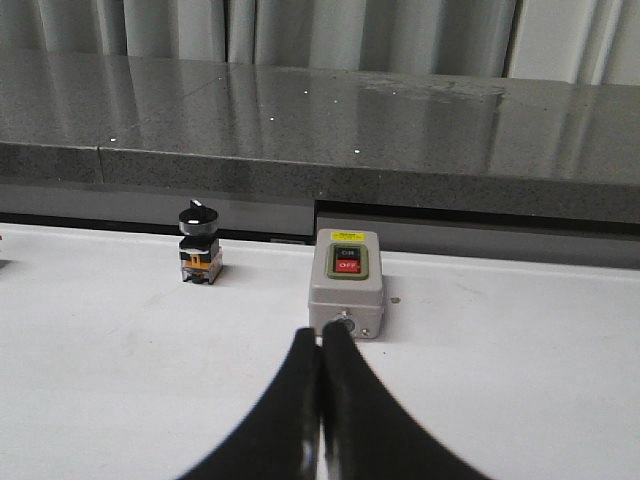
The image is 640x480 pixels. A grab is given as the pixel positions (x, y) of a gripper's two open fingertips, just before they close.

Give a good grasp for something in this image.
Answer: [[159, 238], [238, 234]]

